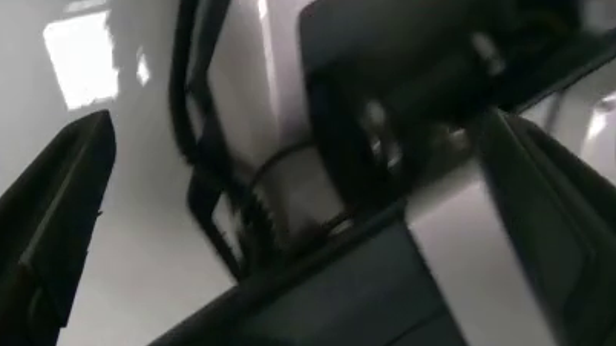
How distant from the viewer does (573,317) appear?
0.320 ft

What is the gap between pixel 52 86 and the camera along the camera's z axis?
0.582 metres

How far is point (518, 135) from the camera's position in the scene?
0.388ft

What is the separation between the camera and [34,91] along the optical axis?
0.580 meters

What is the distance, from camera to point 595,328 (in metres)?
0.092

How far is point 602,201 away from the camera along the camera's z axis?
4.08 inches
